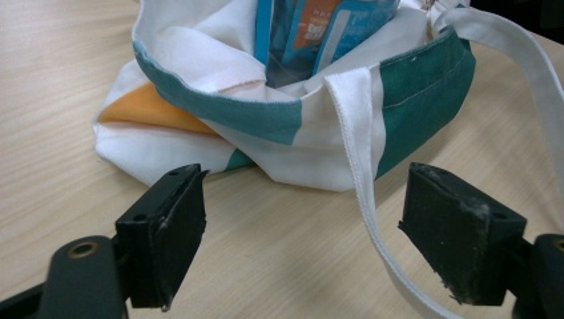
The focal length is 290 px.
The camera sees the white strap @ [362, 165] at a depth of 12 centimeters.
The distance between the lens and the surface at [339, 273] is 16 centimeters.
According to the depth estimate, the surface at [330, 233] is 18 centimeters from the camera.
